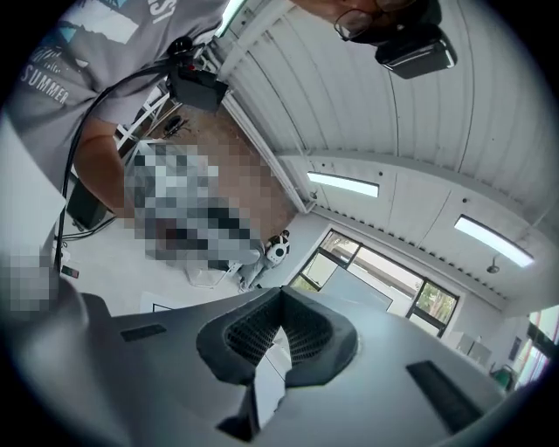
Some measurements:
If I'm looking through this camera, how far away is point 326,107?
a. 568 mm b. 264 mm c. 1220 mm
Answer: c.
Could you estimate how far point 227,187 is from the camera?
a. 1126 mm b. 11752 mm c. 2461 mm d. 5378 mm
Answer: c.
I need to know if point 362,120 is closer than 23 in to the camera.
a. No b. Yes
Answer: a.
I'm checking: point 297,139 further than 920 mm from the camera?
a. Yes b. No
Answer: a.
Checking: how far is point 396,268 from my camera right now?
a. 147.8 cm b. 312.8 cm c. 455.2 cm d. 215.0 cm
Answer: d.
